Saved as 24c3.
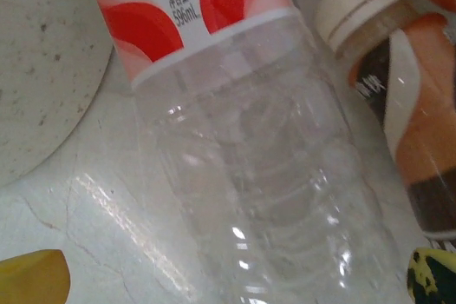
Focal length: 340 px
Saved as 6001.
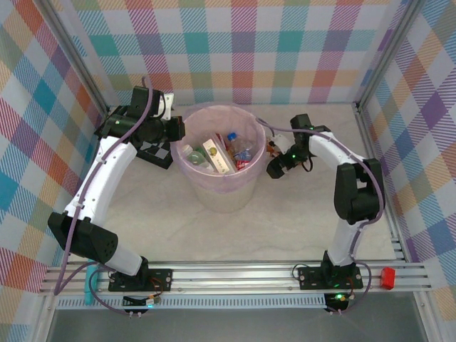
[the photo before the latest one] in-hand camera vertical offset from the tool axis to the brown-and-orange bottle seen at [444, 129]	up 3.1 centimetres
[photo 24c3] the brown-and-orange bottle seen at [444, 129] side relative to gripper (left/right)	right
